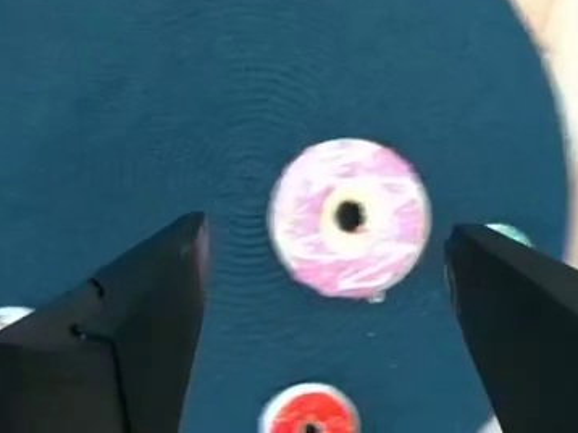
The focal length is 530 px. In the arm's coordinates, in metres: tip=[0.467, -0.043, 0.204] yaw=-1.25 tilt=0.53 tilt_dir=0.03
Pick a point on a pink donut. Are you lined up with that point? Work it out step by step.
Pink donut: pixel (349, 218)
Spot straight below the gripper: (250, 232)
Gap right in the image ≈ 0.051 m
Gap up in the image ≈ 0.007 m
Image right, in the arm's axes = (cos(yaw), sin(yaw)) = (cos(-1.25), sin(-1.25)) = (0.315, -0.949)
Image up, in the arm's axes = (-sin(yaw), cos(yaw)) = (0.949, 0.315)
Move = gap right × image right + gap up × image up = 0.051 × (0.315, -0.949) + 0.007 × (0.949, 0.315) = (0.023, -0.046) m
Goal = tip + move = (0.467, -0.043) + (0.023, -0.046) = (0.490, -0.089) m
Length of the move = √(0.023² + (-0.046)²) = 0.051 m
Lined up (within 0.02 m)? 0.051 ≥ 0.02, so no
